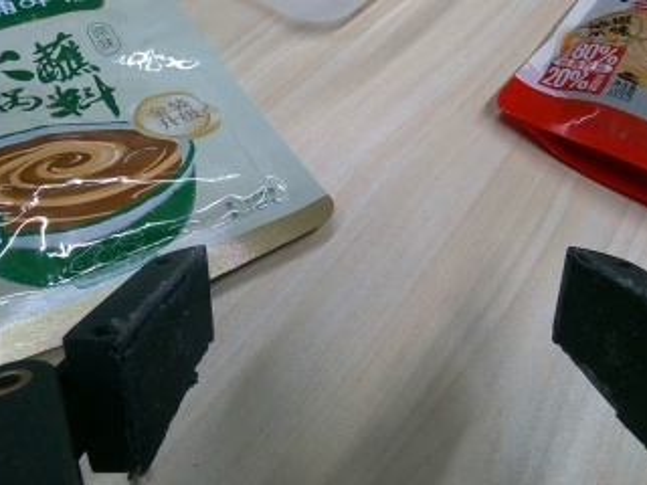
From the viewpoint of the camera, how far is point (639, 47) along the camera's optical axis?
0.162 m

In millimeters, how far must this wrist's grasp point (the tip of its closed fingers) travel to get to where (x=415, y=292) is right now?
25

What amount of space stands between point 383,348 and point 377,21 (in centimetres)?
14.9

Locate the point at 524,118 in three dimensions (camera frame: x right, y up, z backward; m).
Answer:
(0.074, 0.046, -0.157)

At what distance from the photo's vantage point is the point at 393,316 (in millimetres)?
128

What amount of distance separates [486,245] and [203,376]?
95 millimetres

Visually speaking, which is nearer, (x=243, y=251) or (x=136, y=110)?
(x=243, y=251)

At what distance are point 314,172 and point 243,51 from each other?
69 millimetres

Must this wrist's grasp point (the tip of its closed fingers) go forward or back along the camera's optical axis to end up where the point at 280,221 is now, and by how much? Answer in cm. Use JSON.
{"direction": "forward", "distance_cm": 2.5}

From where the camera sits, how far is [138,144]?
0.142 metres

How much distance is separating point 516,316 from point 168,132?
0.126 meters

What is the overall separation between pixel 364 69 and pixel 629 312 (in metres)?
0.140

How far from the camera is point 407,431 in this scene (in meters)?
0.112

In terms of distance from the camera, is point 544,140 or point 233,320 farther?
point 544,140

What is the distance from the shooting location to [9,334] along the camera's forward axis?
0.359 feet

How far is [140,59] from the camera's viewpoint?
0.170 m

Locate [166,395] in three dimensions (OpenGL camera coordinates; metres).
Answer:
(-0.026, -0.026, -0.074)

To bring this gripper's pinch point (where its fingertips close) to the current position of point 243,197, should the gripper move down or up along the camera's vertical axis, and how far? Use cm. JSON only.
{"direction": "up", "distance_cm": 2.1}

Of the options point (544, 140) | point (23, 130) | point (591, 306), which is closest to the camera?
point (591, 306)

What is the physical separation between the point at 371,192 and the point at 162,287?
89mm

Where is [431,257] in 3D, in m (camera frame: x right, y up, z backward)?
(0.035, -0.005, -0.138)

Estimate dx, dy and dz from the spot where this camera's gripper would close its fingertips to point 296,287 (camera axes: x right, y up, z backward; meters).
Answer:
(-0.024, -0.007, -0.019)

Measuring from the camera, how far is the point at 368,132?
0.534 feet

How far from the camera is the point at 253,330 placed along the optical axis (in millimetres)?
125

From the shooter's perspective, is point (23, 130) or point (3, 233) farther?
point (23, 130)

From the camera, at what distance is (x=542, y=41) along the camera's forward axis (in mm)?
193

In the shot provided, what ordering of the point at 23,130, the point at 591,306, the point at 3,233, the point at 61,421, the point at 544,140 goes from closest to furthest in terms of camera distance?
the point at 61,421, the point at 591,306, the point at 3,233, the point at 23,130, the point at 544,140
